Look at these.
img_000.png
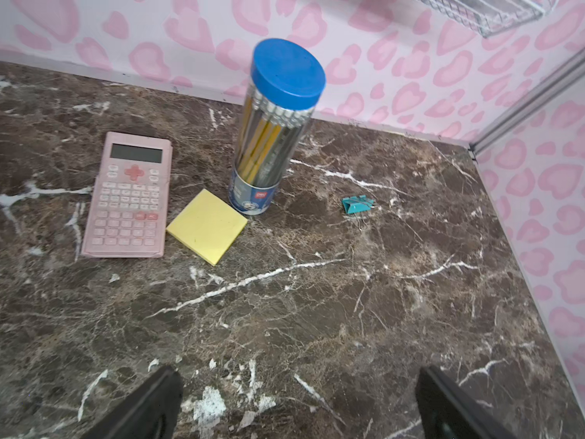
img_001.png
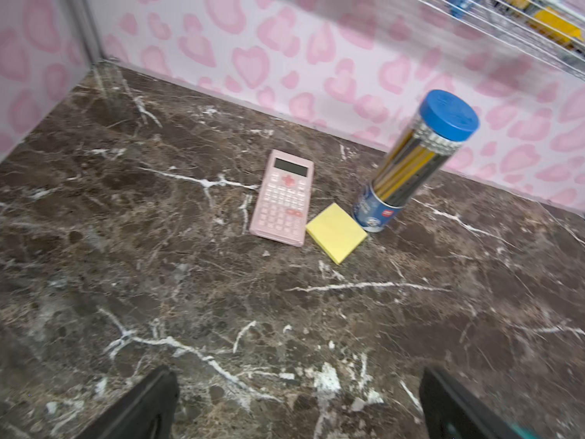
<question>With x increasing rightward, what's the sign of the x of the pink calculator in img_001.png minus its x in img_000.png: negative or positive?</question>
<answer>positive</answer>
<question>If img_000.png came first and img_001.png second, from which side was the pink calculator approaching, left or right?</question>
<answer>left</answer>
